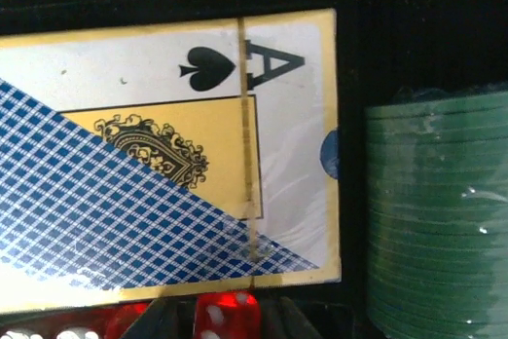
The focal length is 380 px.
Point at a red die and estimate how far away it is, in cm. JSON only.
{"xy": [228, 318], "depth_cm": 9.3}
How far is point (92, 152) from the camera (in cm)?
8.8
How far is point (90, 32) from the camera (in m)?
0.08
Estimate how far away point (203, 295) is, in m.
0.10
